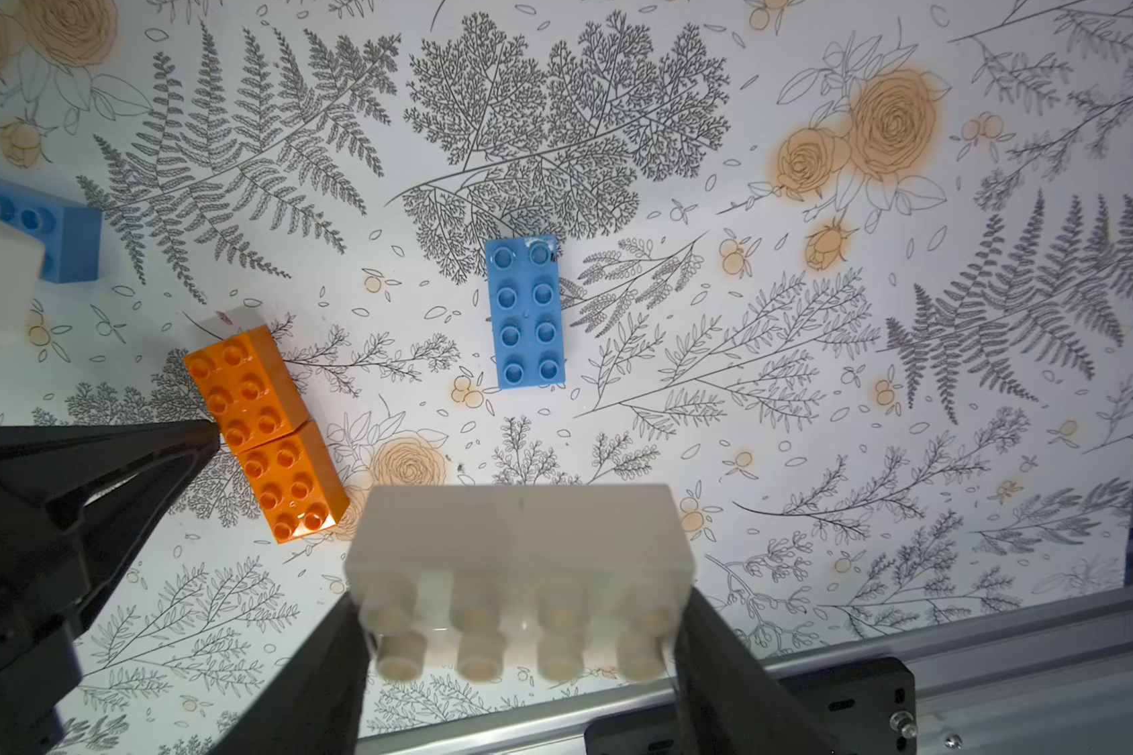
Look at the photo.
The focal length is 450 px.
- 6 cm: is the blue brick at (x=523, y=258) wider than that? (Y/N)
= N
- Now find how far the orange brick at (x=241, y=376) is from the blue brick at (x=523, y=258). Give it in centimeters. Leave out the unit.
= 13.6
